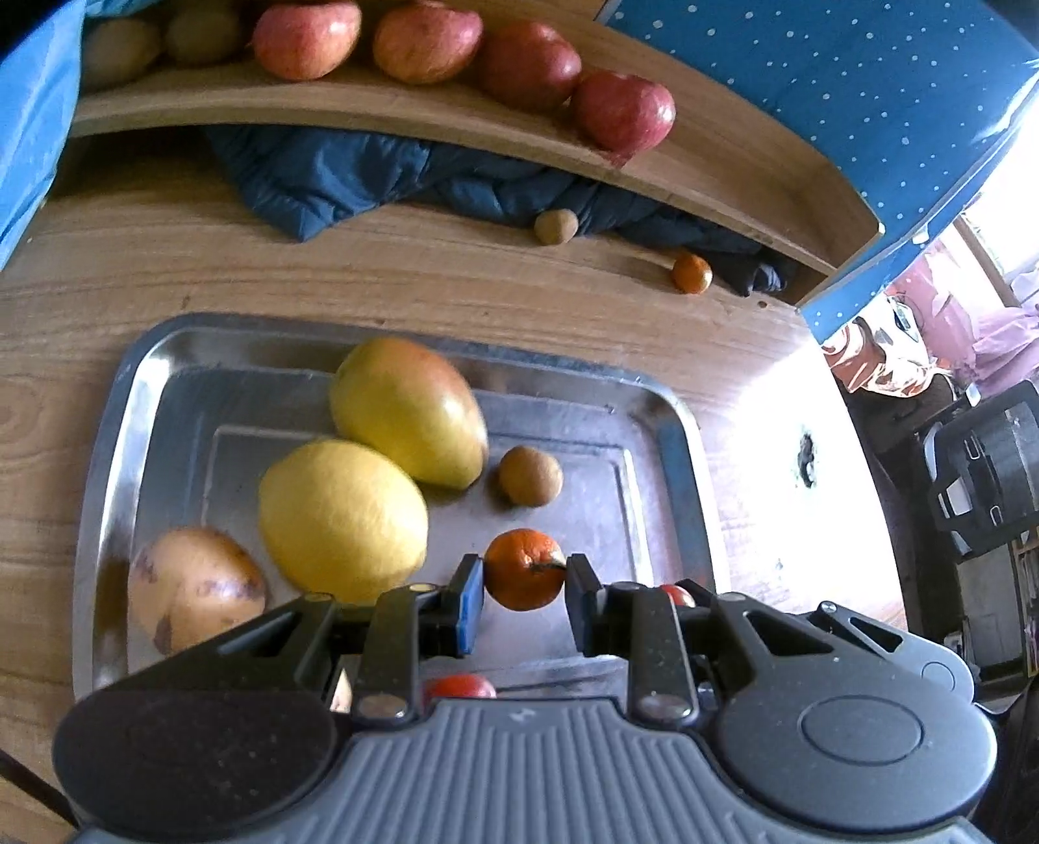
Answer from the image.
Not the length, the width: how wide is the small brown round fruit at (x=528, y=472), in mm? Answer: 29 millimetres
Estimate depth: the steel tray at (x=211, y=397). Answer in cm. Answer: 18.5 centimetres
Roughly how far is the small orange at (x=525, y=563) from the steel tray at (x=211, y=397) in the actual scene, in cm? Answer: 15.9 centimetres
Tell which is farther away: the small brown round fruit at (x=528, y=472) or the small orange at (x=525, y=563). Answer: The small brown round fruit
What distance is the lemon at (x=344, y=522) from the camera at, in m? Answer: 0.142 metres
